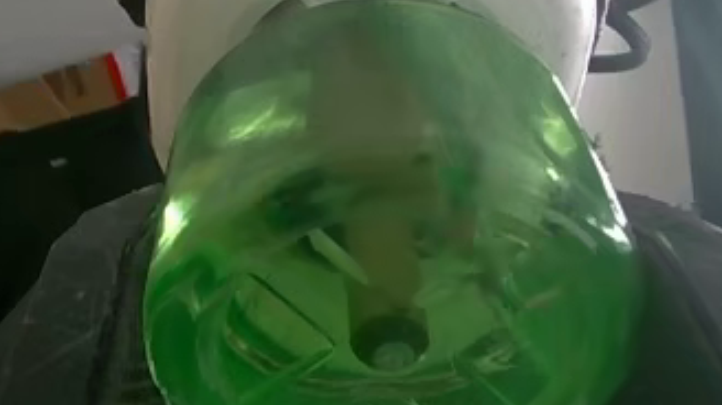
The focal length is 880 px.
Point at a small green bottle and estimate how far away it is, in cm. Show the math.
Location: (392, 287)
Edge pixels: (157, 245), (630, 245)
Size in the image = 630 - 157 = 473 px
True size ≈ 3.8 cm
Depth = focal length * true size / size in the image = 880 * 3.8 / 473 = 7.1 cm
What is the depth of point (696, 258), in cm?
7.2
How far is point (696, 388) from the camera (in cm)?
6.5
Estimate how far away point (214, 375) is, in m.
0.074
